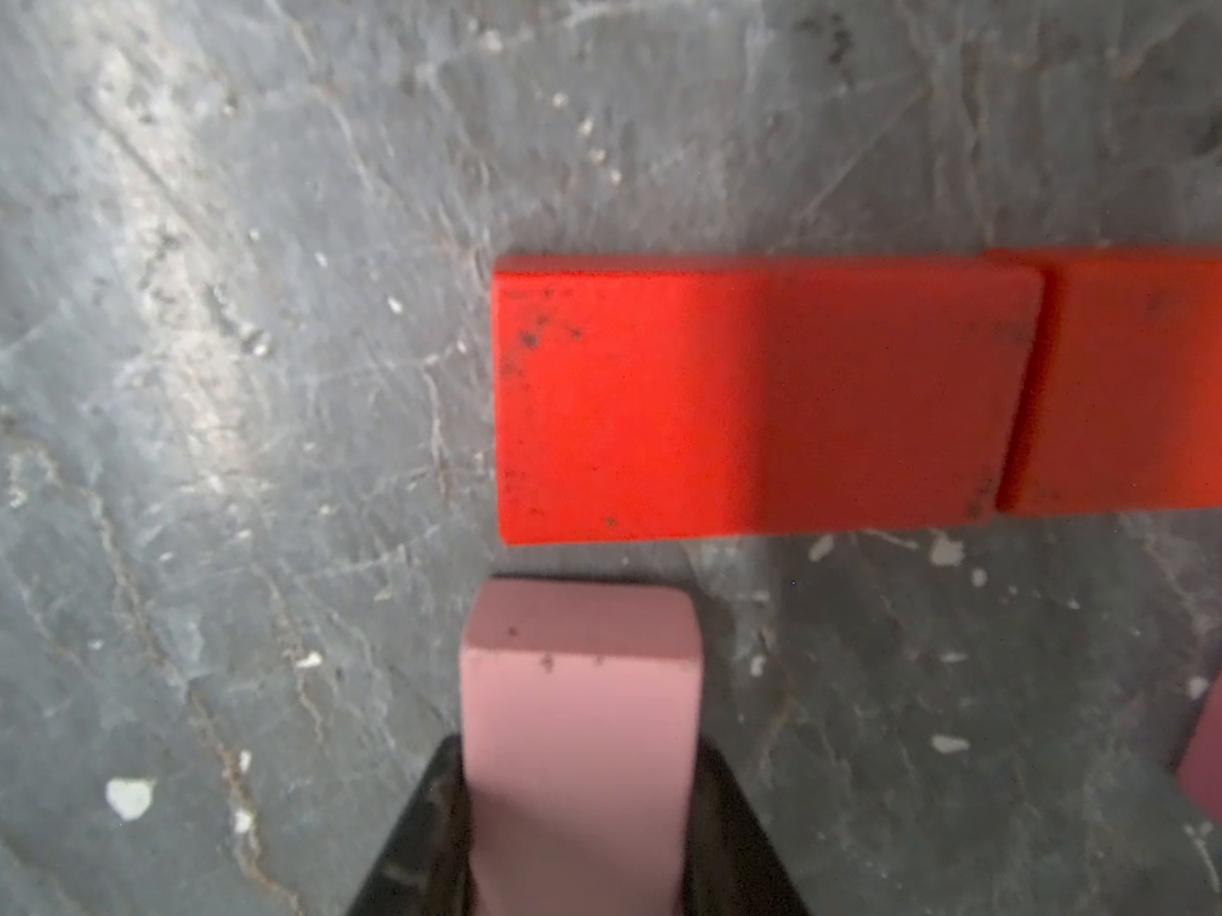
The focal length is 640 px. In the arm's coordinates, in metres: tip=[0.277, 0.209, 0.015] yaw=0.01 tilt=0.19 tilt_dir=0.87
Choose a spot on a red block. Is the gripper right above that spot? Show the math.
Red block: pixel (763, 394)
Where the gripper would land: (586, 767)
Gap right in the picture ≈ 0.019 m
Gap up in the picture ≈ 0.057 m
Picture right, in the arm's axes = (cos(yaw), sin(yaw)) = (cos(0.01), sin(0.01)) = (1.000, 0.010)
Picture up, in the arm's axes = (-sin(yaw), cos(yaw)) = (-0.010, 1.000)
Move = gap right × picture right + gap up × picture up = 0.019 × (1.000, 0.010) + 0.057 × (-0.010, 1.000) = (0.018, 0.057) m
New position = tip + move = (0.277, 0.209) + (0.018, 0.057) = (0.295, 0.266) m
Length of the move = √(0.018² + 0.057²) = 0.060 m
Lined up (within 0.02 m)? 0.060 ≥ 0.02, so no
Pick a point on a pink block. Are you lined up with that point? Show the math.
Pink block: pixel (581, 666)
Where the gripper would land: (586, 767)
Gap right in the picture ≈ -0.002 m
Gap up in the picture ≈ 0.025 m
Picture right, in the arm's axes = (cos(yaw), sin(yaw)) = (cos(0.01), sin(0.01)) = (1.000, 0.010)
Picture up, in the arm's axes = (-sin(yaw), cos(yaw)) = (-0.010, 1.000)
Move = gap right × picture right + gap up × picture up = -0.002 × (1.000, 0.010) + 0.025 × (-0.010, 1.000) = (-0.002, 0.025) m
New position = tip + move = (0.277, 0.209) + (-0.002, 0.025) = (0.275, 0.234) m
Length of the move = √((-0.002)² + 0.025²) = 0.025 m
Lined up (within 0.02 m)? 0.025 ≥ 0.02, so no
